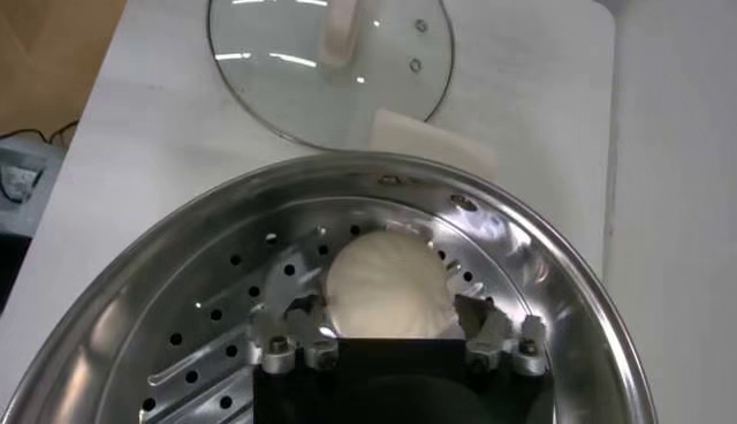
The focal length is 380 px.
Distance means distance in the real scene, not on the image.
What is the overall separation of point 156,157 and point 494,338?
0.35 m

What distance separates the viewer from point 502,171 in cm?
45.0

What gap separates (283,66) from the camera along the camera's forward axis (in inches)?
16.13

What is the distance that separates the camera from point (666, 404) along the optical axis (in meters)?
0.36

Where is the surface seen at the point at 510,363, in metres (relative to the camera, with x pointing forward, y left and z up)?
(0.151, -0.056, -0.060)

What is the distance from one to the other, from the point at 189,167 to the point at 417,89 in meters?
0.26

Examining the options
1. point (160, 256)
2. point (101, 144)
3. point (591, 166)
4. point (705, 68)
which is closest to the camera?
point (160, 256)

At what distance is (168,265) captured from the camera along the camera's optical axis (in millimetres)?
233

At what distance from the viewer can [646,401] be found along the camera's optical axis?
0.19 m

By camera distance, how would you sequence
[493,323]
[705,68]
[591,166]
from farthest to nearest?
[591,166] > [705,68] > [493,323]

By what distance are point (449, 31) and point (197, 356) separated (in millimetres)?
434

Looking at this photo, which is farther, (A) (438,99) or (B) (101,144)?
(A) (438,99)

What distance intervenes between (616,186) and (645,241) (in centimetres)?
8.7

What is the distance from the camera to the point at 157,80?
380 mm

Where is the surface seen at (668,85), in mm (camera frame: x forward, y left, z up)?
(437, -346, 149)

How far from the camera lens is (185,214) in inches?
9.09

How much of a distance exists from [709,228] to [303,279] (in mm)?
385

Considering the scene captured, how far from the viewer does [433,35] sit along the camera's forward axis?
1.474 feet

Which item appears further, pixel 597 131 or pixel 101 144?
pixel 597 131

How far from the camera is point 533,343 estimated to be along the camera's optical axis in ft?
0.50

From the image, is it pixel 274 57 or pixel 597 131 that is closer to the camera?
pixel 274 57

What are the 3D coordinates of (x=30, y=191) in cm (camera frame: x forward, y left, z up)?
(80.2, 73.4, 4.7)
